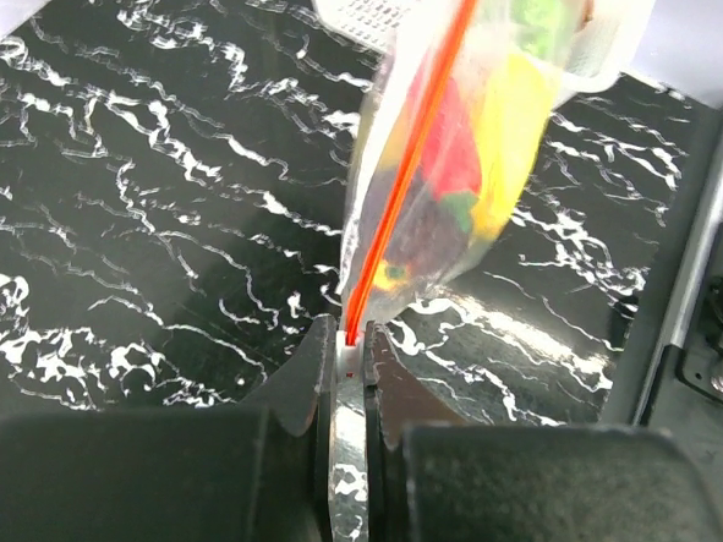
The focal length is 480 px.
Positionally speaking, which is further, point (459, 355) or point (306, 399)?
point (459, 355)

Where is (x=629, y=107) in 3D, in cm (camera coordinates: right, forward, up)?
(31.7, 56.2, 19.4)

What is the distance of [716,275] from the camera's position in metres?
0.476

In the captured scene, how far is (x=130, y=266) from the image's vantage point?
1.387 feet

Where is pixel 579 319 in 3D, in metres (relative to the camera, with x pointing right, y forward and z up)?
(0.208, 0.455, -0.047)

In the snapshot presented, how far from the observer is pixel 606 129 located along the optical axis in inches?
21.46

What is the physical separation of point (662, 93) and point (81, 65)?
0.665 m

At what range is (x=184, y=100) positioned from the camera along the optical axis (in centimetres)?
49.3

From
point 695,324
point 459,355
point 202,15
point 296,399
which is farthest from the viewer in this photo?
point 202,15

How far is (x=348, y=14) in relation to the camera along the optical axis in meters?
0.505

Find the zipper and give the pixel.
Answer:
(412, 159)

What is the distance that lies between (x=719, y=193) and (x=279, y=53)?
51.6 centimetres

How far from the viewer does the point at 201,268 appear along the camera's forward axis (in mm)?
429

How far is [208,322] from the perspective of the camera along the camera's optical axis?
413mm

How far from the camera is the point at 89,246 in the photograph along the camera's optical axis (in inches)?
16.72

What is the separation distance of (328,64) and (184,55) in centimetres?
15.7

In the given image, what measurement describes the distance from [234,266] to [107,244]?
0.381 feet

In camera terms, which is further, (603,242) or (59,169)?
(603,242)
